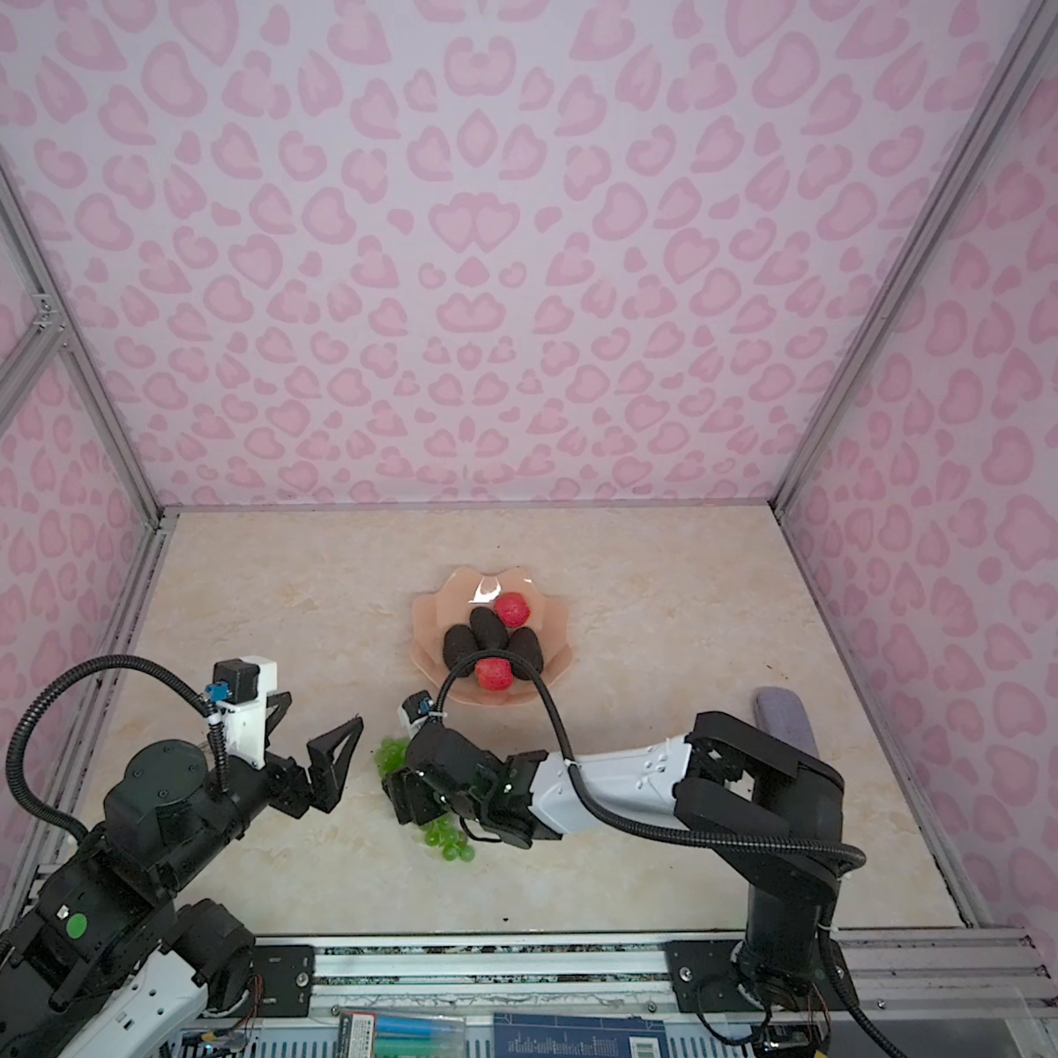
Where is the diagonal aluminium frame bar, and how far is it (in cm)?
(40, 327), 92.1 cm
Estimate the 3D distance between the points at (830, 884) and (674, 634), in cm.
61.7
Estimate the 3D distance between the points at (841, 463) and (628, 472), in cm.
34.4
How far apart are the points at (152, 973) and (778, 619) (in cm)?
98.4
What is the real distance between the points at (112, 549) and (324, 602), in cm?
39.1
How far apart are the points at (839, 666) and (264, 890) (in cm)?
90.8
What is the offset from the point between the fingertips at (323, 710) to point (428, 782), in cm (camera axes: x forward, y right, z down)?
3.6, 10.7, 8.5
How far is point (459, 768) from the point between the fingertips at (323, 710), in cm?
15.2
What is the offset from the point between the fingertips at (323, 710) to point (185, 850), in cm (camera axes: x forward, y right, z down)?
-15.3, -8.1, 7.5
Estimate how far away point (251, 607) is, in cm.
110.0
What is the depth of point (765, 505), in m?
1.255
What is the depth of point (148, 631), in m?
1.073
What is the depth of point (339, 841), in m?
0.851
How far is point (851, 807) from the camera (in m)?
0.876
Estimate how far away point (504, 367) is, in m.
1.050
